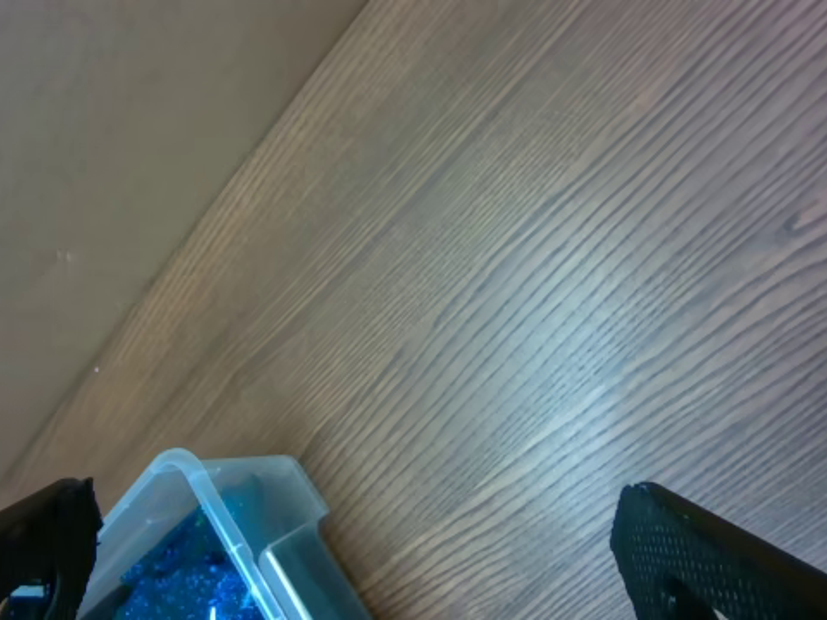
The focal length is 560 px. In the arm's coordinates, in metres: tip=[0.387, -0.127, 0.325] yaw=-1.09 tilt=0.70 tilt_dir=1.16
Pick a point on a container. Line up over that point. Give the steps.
Container: pixel (223, 500)
Spot straight below the gripper: (582, 399)
Gap right in the image ≈ -0.214 m
Gap up in the image ≈ -0.068 m
Image right, in the arm's axes = (cos(yaw), sin(yaw)) = (cos(-1.09), sin(-1.09)) = (0.462, -0.887)
Image up, in the arm's axes = (-sin(yaw), cos(yaw)) = (0.887, 0.462)
Move = gap right × image right + gap up × image up = -0.214 × (0.462, -0.887) + (-0.068) × (0.887, 0.462) = (-0.159, 0.158) m
Goal = tip + move = (0.387, -0.127) + (-0.159, 0.158) = (0.228, 0.031) m
Distance to move = √((-0.159)² + 0.158²) = 0.224 m
Lined up already (within 0.02 m)? 0.224 ≥ 0.02, so no
